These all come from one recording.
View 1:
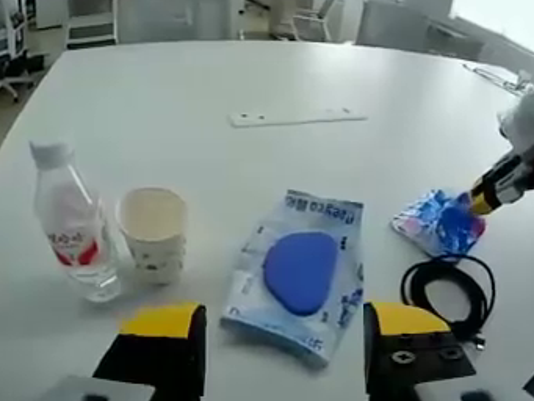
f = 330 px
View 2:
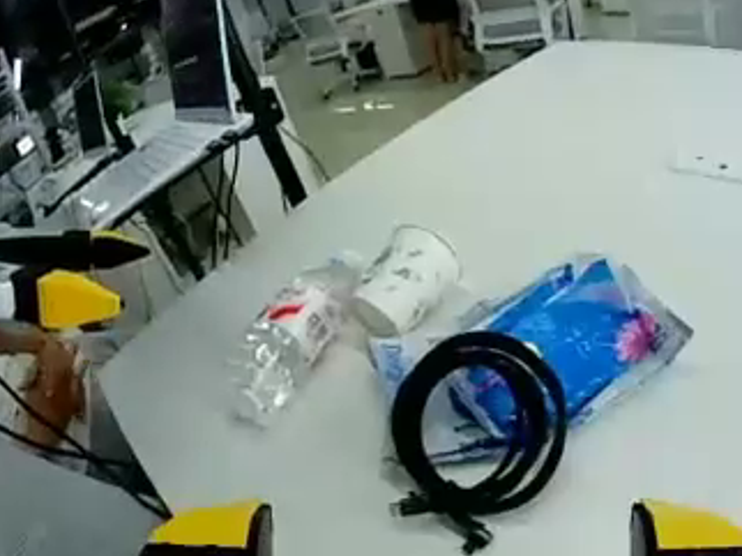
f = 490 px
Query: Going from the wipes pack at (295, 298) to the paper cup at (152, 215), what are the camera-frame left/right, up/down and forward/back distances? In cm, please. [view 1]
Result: 13.9 cm to the left, 8.3 cm up, 0.7 cm back
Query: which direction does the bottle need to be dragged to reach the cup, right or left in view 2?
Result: right
